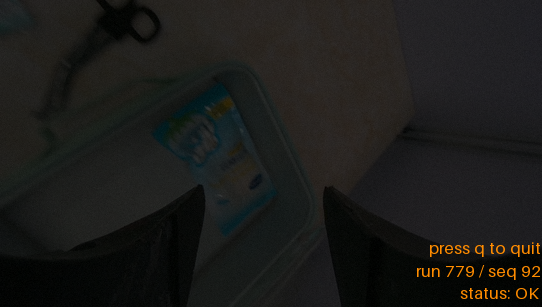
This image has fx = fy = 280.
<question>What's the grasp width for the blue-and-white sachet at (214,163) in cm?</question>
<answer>8.1</answer>
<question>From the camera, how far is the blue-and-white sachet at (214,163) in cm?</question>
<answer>31.3</answer>
